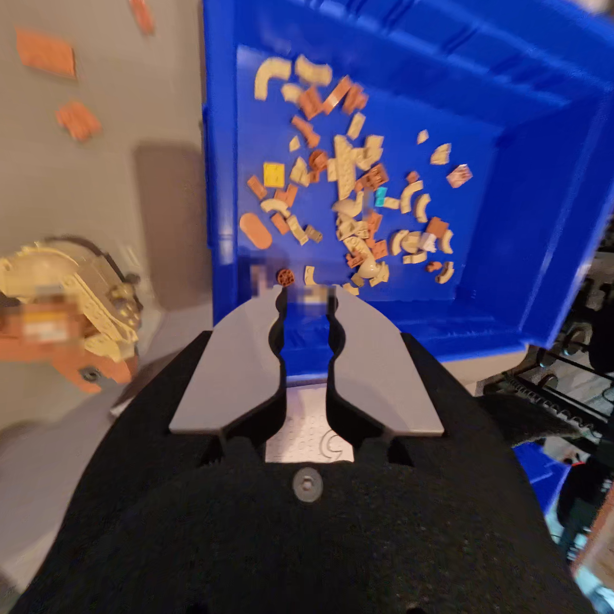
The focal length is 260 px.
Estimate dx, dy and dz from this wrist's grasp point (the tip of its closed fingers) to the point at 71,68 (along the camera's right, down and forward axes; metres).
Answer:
(-0.137, -0.130, 0.007)

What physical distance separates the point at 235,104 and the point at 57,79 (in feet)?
0.36

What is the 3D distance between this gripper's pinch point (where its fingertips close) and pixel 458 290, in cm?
24.8

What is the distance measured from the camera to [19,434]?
0.667 feet

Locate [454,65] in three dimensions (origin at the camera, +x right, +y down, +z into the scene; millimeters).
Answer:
(102, -168, 179)

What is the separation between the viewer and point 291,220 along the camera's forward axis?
0.685ft

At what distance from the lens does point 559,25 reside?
14.7 cm

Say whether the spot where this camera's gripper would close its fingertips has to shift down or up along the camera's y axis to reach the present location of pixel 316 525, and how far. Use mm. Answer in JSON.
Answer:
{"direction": "down", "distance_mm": 47}

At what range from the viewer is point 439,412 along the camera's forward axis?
0.07 meters

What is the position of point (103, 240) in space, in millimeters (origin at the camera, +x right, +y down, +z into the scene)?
(-145, -48, 183)

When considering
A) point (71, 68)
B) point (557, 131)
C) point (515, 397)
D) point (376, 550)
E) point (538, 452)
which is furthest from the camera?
point (538, 452)

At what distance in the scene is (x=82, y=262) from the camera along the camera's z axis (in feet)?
0.52

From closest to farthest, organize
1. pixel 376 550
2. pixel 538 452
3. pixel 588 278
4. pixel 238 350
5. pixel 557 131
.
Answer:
pixel 376 550 < pixel 238 350 < pixel 557 131 < pixel 538 452 < pixel 588 278

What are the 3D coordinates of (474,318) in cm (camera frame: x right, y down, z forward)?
(17.3, 1.1, 26.6)

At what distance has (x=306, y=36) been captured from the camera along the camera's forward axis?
16.3 centimetres

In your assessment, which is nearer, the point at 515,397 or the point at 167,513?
the point at 167,513

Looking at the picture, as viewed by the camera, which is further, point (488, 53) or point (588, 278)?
point (588, 278)

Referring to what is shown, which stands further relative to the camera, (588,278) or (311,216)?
(588,278)

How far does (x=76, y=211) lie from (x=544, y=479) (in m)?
0.56

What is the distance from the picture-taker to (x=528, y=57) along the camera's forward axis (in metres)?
0.17

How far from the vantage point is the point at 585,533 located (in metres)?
1.46

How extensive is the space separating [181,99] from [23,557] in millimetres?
415

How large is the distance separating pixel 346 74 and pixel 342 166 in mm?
62

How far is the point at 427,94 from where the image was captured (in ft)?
0.70

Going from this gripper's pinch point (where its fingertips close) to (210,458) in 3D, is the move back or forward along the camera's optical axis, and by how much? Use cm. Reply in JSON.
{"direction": "back", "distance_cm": 8.3}

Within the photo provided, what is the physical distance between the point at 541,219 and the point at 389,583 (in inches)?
12.09

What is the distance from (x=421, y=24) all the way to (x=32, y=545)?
506mm
